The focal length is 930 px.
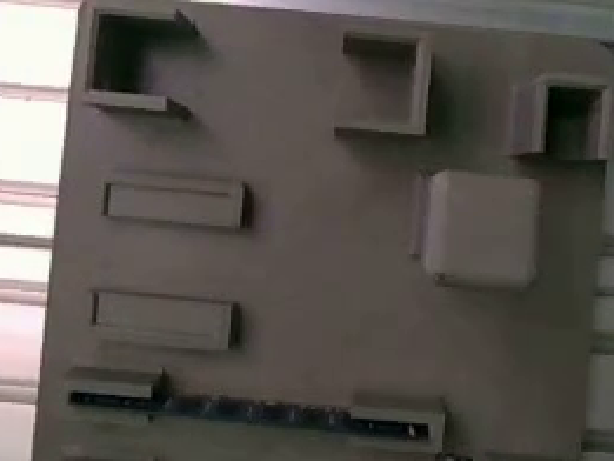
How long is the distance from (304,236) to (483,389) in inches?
3.71

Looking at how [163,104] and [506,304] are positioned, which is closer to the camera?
[163,104]

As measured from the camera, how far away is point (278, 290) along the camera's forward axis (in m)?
0.376

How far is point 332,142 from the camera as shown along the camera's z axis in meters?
0.372

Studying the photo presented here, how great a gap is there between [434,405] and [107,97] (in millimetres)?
170

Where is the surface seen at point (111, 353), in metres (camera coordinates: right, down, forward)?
(-0.076, 0.048, 0.377)

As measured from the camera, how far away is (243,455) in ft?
1.245

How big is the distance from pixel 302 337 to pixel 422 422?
0.058 metres

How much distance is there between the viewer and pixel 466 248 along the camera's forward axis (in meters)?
0.235

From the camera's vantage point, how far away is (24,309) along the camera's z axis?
38.7 cm

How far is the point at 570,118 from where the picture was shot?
0.356m

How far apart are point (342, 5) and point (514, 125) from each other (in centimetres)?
8.5

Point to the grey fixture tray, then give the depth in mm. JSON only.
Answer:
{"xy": [316, 309], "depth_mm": 376}

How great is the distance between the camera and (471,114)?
0.370 metres

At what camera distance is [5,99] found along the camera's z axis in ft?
1.259

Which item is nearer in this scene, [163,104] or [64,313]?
[163,104]

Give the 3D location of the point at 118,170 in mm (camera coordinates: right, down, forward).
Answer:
(-74, -24, 372)
